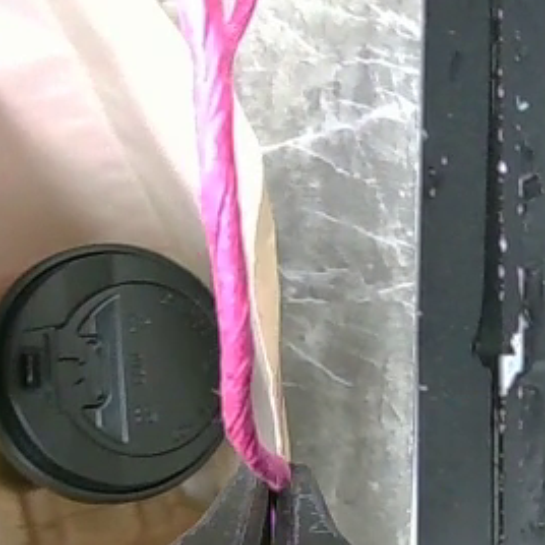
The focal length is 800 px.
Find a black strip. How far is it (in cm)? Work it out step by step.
Location: (458, 503)
Edges: (419, 261), (486, 262)
Apparent span = sqrt((486 - 419)^2 + (262 - 261)^2) = 67 px
Real span: about 3.2 cm
Depth = focal length * real span / apparent span = 800 * 3.2 / 67 = 38.2 cm
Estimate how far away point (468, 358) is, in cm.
37.5
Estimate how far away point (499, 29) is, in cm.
39.5
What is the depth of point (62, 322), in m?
0.256
